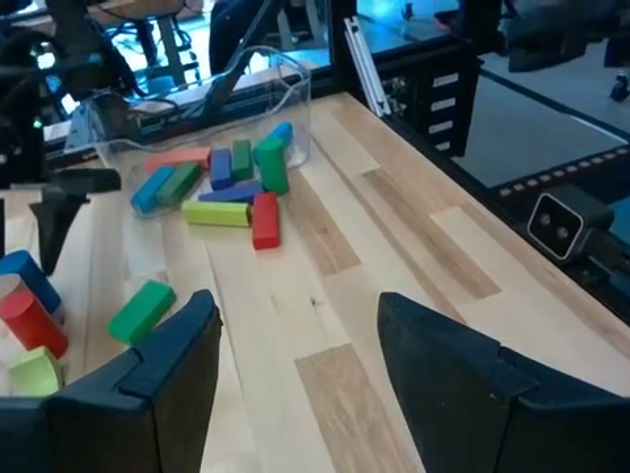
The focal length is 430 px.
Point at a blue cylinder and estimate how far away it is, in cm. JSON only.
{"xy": [17, 263], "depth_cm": 37.0}
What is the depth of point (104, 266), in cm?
44.5
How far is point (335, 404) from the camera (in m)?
0.290
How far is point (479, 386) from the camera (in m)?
0.065
